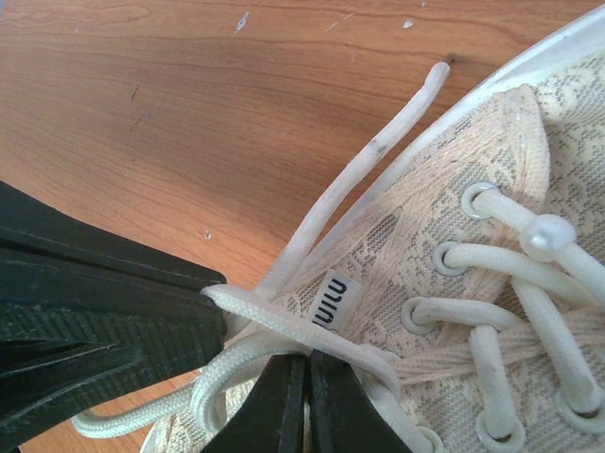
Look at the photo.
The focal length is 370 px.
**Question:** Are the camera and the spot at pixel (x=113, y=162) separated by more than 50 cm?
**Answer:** nope

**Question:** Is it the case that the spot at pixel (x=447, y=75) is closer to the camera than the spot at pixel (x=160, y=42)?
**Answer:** yep

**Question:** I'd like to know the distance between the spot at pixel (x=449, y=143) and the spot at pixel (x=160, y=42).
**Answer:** around 23.1 cm

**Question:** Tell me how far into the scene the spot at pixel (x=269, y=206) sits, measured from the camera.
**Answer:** around 17.8 cm

